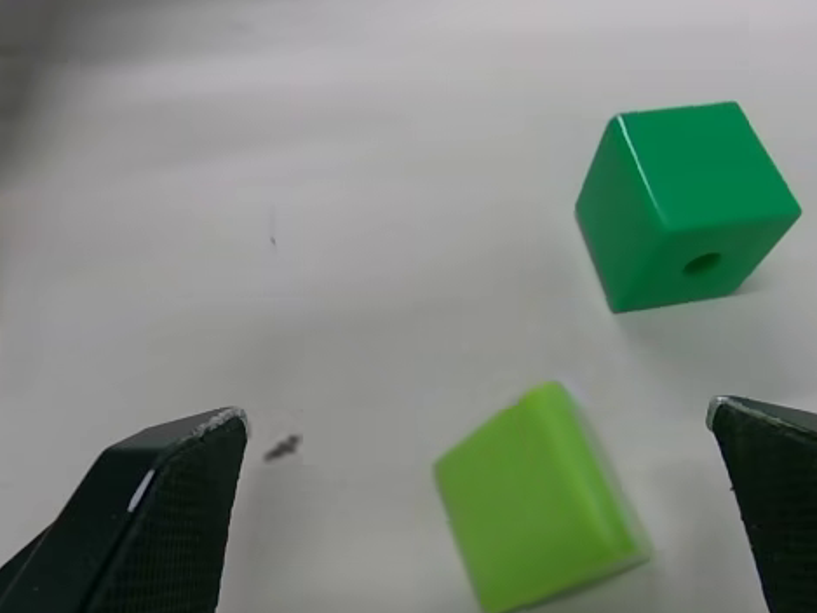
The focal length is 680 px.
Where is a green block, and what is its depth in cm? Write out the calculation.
Position in the image: (687, 202)
Edge pixels: (579, 219), (786, 187)
Size in the image = sqrt((786 - 579)**2 + (219 - 187)**2) = 209 px
Actual size ~ 3.7 cm
Distance from the camera = focal length * actual size / size in the image = 680 * 3.7 / 209 = 12.0 cm
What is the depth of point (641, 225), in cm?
11.6
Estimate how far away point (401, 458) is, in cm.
11.6
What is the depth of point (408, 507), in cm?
11.2
